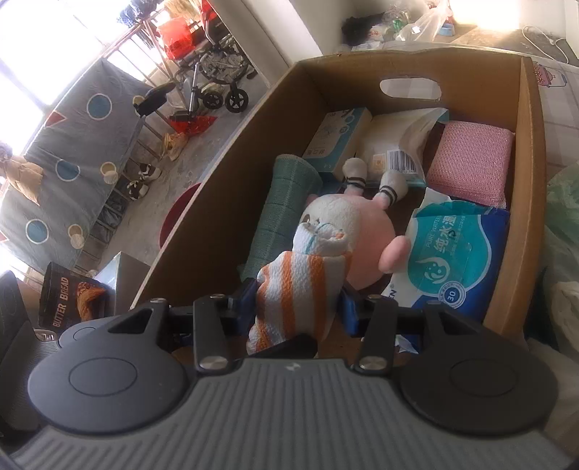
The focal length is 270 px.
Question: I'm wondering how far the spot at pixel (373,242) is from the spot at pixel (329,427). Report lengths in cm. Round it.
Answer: Approx. 17 cm.

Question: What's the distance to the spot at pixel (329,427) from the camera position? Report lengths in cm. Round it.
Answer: Approx. 4 cm.

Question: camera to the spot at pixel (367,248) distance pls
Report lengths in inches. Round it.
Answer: Approx. 8 in.

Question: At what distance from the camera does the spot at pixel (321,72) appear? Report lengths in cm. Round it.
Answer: Approx. 32 cm.

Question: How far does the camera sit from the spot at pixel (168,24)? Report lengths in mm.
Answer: Approx. 1441 mm.

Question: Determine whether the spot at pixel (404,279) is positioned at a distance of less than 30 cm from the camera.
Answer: Yes.

